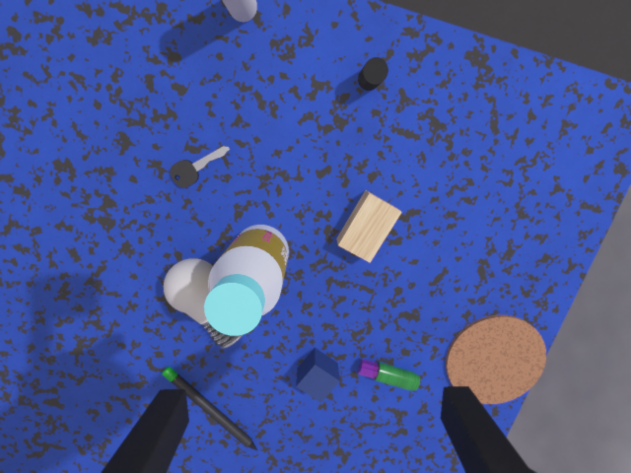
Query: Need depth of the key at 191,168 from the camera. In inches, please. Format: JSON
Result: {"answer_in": 10.6}
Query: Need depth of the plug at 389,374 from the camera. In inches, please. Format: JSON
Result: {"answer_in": 11.9}
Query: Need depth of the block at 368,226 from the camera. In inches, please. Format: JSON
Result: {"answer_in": 10.4}
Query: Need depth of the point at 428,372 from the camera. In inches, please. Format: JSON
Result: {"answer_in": 12.5}
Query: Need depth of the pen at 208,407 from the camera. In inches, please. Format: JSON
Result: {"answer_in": 12.4}
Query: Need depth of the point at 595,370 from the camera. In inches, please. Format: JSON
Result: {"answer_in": 20.9}
